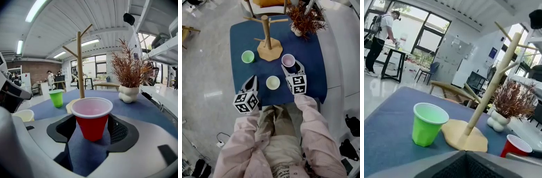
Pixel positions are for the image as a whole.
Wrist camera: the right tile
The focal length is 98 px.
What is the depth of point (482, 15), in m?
2.55
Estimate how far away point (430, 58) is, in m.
3.53
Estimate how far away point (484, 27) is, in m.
3.18
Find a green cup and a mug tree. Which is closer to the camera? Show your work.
Green cup: pixel (429, 124), depth ~ 17.0 cm
Mug tree: pixel (494, 85), depth ~ 25.2 cm
Compare the depths: 17.0 < 25.2
Closer to the camera: green cup
